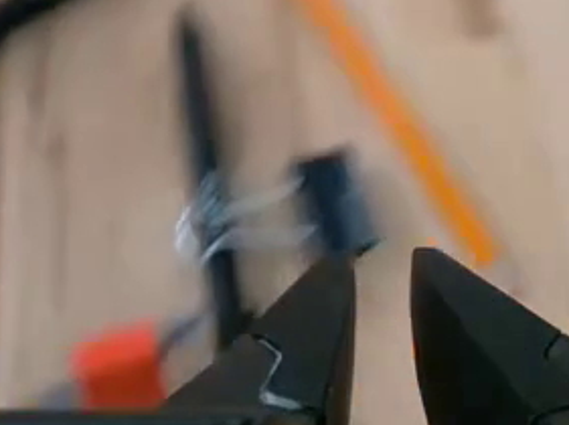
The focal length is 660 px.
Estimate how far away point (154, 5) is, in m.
0.226
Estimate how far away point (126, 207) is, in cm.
19.8
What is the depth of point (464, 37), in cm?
24.8
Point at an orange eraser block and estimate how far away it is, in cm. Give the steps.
Pixel: (116, 359)
Edge pixels: (76, 374), (158, 364)
Size in the image = √((158 - 76)² + (374 - 364)²) = 83 px
Real size ≈ 2.2 cm
Depth = focal length · real size / size in the image = 660 · 2.2 / 83 = 17.5 cm
